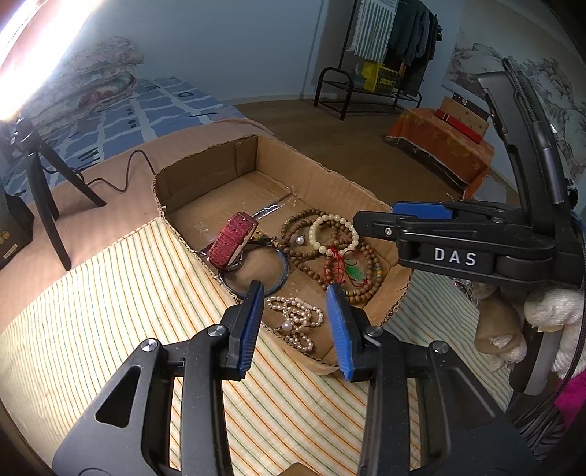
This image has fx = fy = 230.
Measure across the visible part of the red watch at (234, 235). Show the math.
Actual span ≈ 5.5 cm
Endpoints: (215, 267), (248, 214)
Apparent span = √((248 − 215)² + (267 − 214)²) = 62 px
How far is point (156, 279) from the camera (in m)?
0.198
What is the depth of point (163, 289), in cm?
19.2
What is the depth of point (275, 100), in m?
1.696
